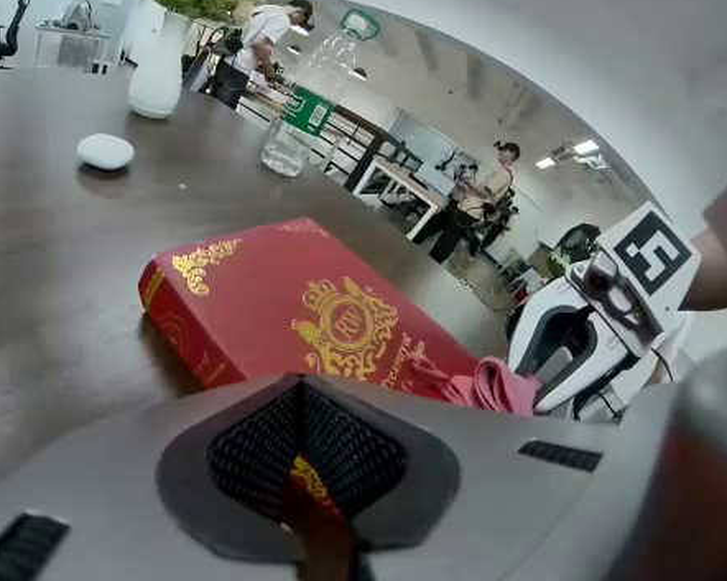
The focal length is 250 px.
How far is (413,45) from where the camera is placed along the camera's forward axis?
3526 mm

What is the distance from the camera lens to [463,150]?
15.118 ft

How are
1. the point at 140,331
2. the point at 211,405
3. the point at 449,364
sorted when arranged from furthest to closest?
the point at 449,364 → the point at 140,331 → the point at 211,405

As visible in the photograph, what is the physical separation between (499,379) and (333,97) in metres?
0.47

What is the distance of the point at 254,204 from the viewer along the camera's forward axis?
0.29 meters

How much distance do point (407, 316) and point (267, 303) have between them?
0.423ft

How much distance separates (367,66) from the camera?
3766 millimetres

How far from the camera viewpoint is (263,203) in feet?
1.03

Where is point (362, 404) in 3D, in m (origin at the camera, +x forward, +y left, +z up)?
(0.090, -0.001, -0.042)

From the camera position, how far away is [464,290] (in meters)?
0.58

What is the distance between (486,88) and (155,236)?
5.90 meters

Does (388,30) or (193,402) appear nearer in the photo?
(193,402)

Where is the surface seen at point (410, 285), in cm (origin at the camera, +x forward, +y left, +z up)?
(40.9, -7.6, 0.7)

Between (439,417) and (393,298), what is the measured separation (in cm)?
15.1

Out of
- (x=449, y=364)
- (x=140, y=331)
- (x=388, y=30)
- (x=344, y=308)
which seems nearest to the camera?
(x=140, y=331)

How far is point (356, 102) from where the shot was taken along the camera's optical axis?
4.20 meters

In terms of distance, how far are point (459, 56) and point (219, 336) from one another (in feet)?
18.95

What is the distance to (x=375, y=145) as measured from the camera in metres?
2.31

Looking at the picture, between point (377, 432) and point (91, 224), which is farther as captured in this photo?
point (91, 224)

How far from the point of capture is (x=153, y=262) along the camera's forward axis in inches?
3.98

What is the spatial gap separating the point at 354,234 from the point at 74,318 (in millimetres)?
387

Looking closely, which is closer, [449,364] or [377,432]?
[377,432]

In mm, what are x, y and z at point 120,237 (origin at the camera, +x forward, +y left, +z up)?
(136, 193, 37)
